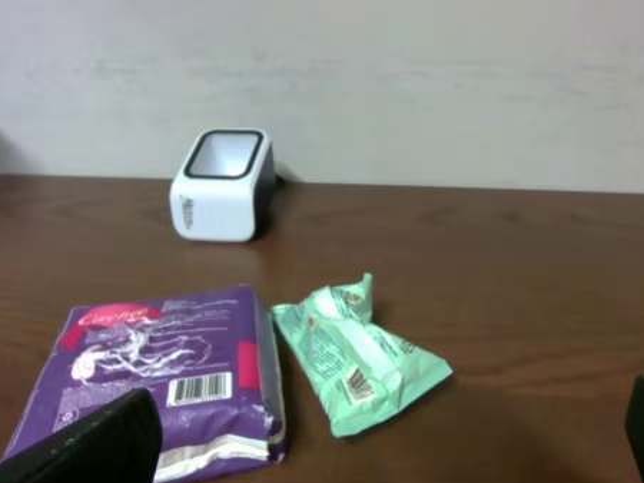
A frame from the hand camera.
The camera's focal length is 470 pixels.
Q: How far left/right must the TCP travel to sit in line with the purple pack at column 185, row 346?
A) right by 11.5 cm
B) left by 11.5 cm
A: B) left by 11.5 cm
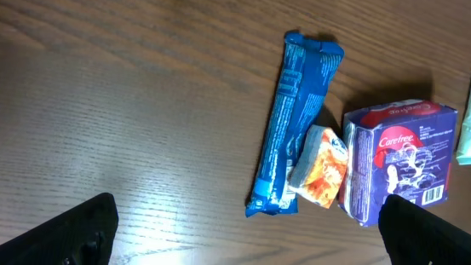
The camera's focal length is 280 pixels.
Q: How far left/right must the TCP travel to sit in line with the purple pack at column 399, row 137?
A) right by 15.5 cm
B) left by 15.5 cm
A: A) right by 15.5 cm
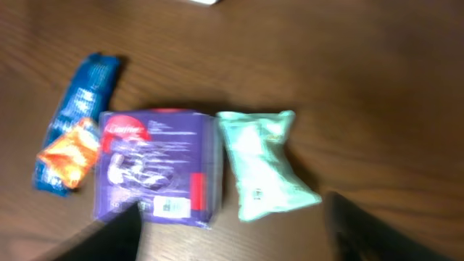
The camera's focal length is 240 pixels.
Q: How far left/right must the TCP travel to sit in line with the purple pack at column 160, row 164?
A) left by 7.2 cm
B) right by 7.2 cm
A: A) left by 7.2 cm
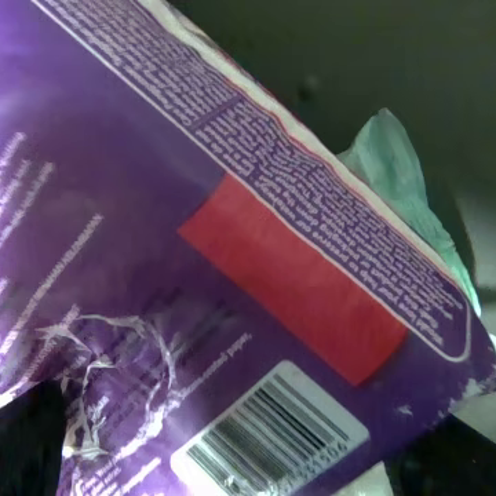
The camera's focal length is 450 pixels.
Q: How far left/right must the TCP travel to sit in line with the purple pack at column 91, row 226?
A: left by 2.0 cm
